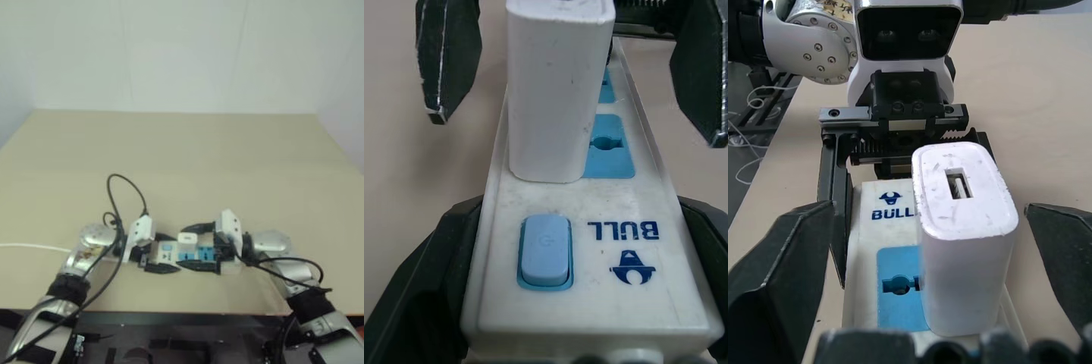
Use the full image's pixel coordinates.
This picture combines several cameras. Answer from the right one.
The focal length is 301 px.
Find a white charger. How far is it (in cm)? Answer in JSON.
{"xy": [962, 234], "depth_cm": 7.1}
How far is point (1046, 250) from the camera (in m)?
0.089
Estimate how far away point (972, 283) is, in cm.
8.1
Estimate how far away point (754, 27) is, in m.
0.199
